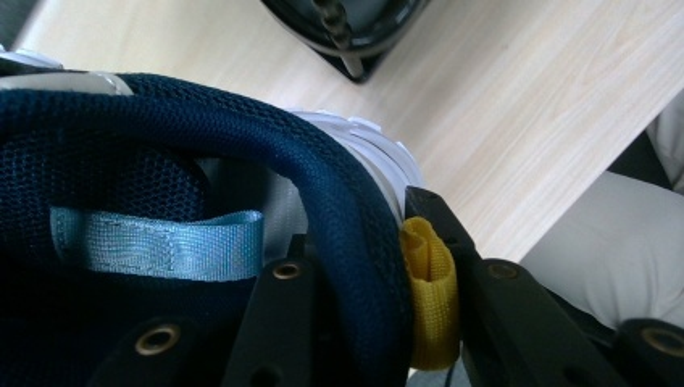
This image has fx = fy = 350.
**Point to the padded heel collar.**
(x=355, y=234)

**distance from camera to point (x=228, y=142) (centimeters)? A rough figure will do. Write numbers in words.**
Eight centimetres.

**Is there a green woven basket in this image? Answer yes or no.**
No.

